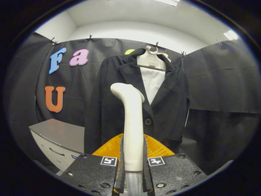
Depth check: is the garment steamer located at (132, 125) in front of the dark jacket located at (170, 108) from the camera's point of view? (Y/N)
Y
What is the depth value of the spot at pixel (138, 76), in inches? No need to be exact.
12 inches
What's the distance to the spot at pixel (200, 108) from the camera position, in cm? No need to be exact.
59 centimeters
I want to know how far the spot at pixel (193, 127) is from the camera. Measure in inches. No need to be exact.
28 inches
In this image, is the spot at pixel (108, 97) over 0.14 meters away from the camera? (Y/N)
Y
